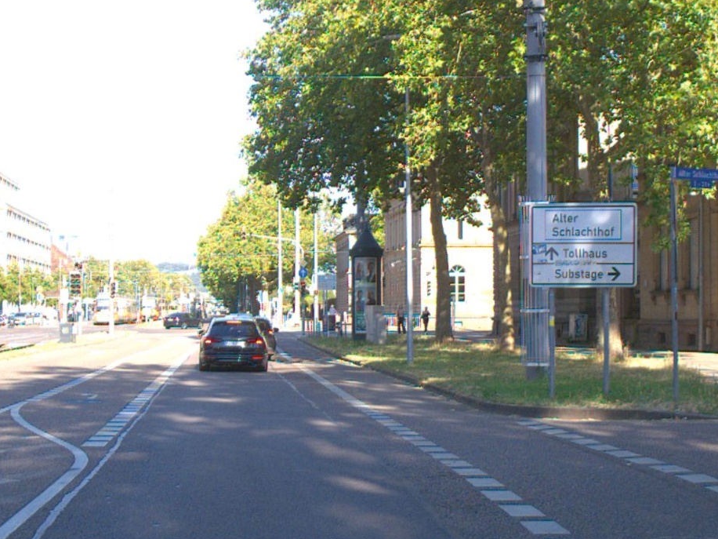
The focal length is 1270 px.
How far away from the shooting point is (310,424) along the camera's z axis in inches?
655

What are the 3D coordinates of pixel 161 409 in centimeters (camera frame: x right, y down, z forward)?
(-310, 208, 1961)

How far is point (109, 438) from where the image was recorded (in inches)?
563

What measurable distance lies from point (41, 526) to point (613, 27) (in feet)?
77.1

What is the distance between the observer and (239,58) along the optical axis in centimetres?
5302

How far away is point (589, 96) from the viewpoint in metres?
27.1

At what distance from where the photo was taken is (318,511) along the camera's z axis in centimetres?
899

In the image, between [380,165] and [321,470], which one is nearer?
[321,470]

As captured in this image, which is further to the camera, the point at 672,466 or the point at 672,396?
the point at 672,396

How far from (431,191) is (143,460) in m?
39.2

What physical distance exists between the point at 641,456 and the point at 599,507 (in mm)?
3346

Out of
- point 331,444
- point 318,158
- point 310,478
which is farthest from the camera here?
point 318,158

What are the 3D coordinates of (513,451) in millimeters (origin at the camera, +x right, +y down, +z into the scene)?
(1584, 1785, 13083)

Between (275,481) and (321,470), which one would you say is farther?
(321,470)

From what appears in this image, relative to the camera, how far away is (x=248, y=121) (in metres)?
52.7

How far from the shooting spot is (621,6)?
24.8m

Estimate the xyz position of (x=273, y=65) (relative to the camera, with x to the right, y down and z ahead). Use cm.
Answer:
(-323, -733, 4779)

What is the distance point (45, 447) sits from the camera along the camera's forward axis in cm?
1326

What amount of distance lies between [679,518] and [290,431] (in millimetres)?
7464

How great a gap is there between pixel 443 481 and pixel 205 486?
6.54 feet

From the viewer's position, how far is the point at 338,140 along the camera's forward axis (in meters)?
44.8

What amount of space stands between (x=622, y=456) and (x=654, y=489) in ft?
8.26

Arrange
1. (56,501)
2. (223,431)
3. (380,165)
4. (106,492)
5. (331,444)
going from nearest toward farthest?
(56,501), (106,492), (331,444), (223,431), (380,165)
